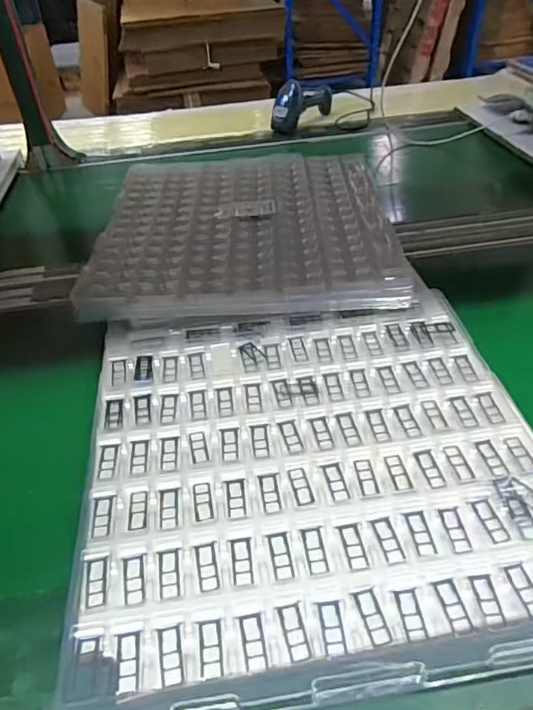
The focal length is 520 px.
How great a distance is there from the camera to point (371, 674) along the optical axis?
0.337 meters

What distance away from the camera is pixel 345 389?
52.4 centimetres

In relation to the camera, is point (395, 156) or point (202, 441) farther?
point (395, 156)

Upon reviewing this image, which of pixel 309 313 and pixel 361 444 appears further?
pixel 309 313

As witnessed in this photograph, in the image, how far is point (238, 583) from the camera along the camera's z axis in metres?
0.381

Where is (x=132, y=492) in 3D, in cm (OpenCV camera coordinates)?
(-11.4, 11.8, 44.5)

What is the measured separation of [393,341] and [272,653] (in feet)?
1.105

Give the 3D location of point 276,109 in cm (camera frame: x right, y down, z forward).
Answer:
(2.3, -55.2, 116.7)

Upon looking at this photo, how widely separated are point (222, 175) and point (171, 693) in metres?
0.726

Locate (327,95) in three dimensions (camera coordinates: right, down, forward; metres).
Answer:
(0.142, -0.610, 1.220)

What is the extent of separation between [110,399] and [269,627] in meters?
0.271

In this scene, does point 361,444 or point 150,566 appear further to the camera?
point 361,444

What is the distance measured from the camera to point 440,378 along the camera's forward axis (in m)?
0.529

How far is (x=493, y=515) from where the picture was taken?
0.412 metres

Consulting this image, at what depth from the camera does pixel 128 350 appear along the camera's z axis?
1.885ft

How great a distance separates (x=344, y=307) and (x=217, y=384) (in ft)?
0.574

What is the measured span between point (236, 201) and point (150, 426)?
1.312ft

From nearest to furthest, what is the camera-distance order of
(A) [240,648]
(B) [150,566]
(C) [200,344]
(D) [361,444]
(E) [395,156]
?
(A) [240,648], (B) [150,566], (D) [361,444], (C) [200,344], (E) [395,156]

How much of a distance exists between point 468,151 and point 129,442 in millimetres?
1008

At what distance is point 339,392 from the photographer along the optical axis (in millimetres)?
521

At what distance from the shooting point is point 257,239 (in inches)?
26.55

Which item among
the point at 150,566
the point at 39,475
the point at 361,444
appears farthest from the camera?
the point at 39,475

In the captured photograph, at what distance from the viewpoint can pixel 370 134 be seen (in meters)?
1.168
